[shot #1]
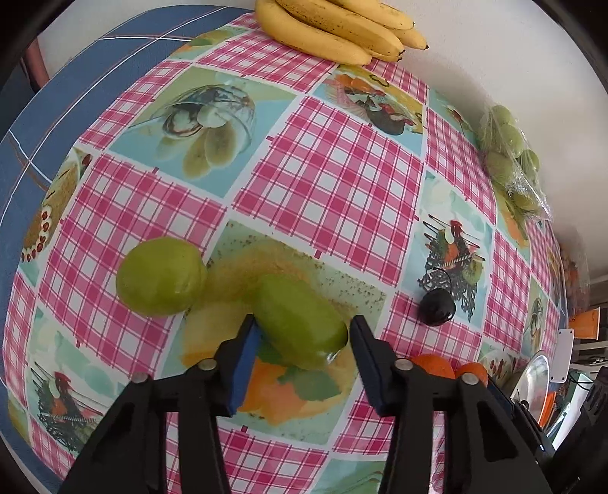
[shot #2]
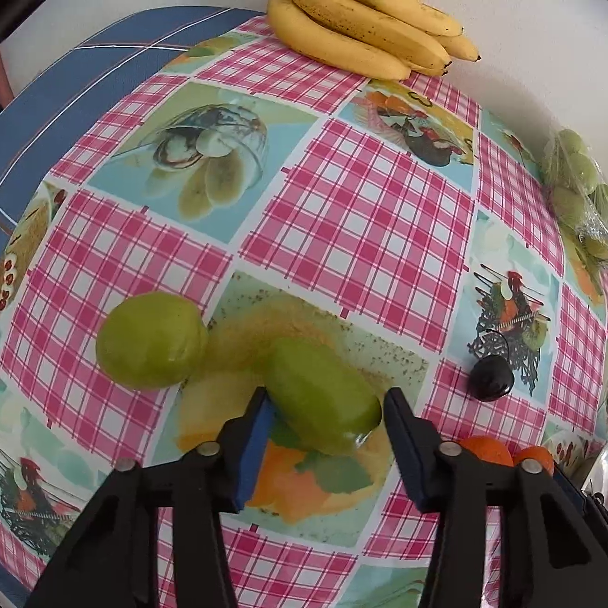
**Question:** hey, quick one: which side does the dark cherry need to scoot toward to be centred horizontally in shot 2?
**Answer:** left

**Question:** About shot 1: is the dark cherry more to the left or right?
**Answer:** right

